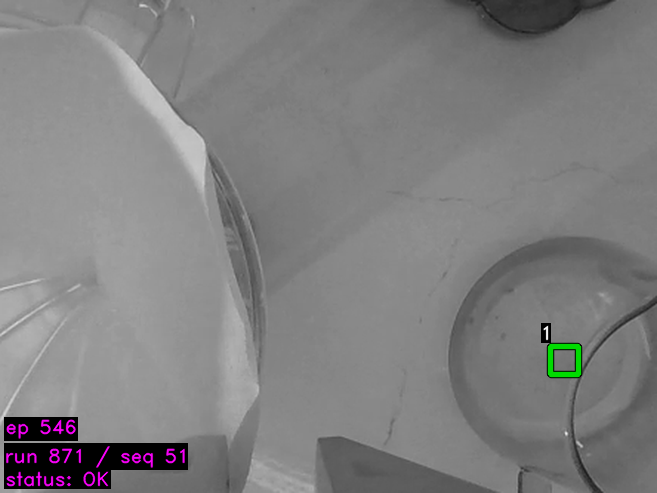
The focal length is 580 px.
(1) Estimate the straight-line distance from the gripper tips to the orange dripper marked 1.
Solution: 21.9 cm
